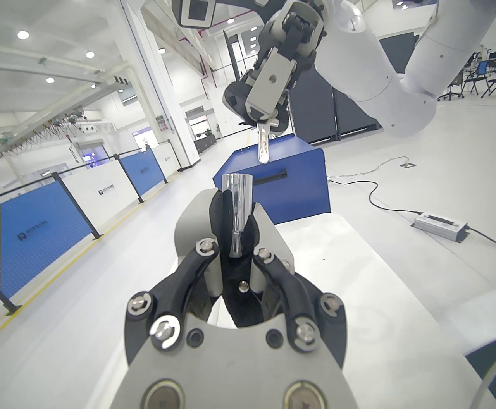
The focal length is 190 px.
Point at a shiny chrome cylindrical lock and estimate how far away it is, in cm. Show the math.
Location: (240, 183)
Edge pixels: (237, 173), (237, 257)
Apparent size = 257 - 173 = 84 px
True size ≈ 5.0 cm
Distance from the camera = focal length · true size / apparent size = 190 · 5.0 / 84 = 11.3 cm
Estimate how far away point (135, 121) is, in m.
5.56
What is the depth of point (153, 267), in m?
1.79
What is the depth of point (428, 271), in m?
0.92
